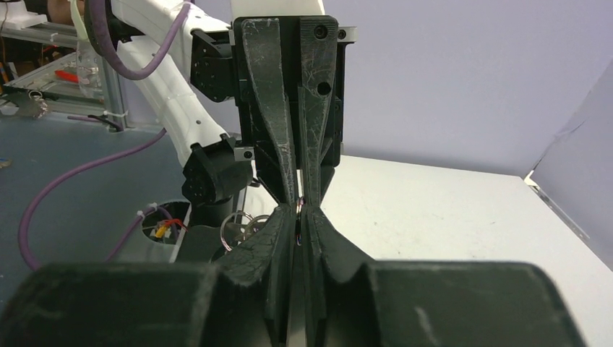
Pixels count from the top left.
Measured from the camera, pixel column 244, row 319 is 5.3cm away.
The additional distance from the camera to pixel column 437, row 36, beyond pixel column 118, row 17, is 21.5cm.
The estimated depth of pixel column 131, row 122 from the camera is 69.6cm.
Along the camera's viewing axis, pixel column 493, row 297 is 3.2cm out.
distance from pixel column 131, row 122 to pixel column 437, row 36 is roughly 67.6cm
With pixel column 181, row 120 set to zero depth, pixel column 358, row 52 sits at 21.3cm.
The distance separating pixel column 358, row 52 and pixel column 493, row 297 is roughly 66.2cm.
